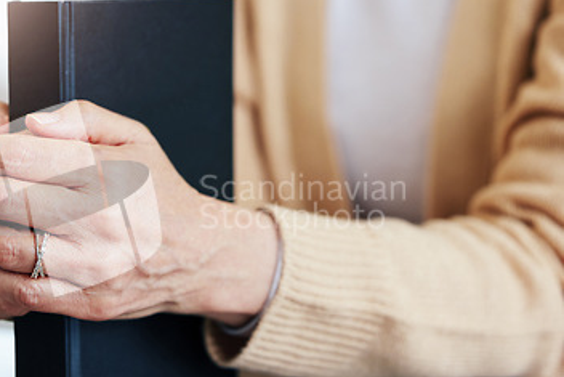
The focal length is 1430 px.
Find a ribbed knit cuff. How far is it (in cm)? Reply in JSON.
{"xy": [318, 304], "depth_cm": 77.8}
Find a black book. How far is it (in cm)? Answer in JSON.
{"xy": [197, 141], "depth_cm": 78.5}
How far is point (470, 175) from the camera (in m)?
1.048
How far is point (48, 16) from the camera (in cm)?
69.0
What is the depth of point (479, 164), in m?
1.045
